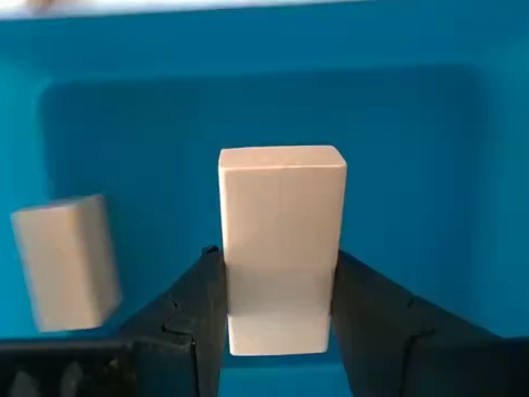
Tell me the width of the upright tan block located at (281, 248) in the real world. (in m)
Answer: 0.03
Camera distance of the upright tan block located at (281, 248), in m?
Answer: 0.09
